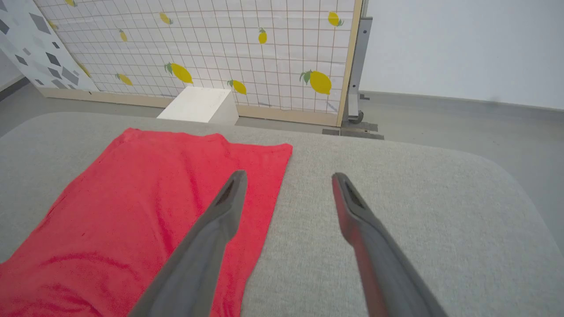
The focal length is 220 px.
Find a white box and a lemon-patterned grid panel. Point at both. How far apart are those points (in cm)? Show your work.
White box: at (198, 105), depth ≈ 86.9 cm
Lemon-patterned grid panel: at (220, 53), depth ≈ 81.4 cm
Difference across the image ≈ 21.1 cm
Depth difference = 86.9 − 81.4 = 5.5 cm
Distance = √(difference across the image² + depth difference²) = √(21.1² + 5.5²) = 21.8 cm
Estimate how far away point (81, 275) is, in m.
0.234
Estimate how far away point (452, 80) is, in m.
0.858
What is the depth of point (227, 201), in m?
0.086
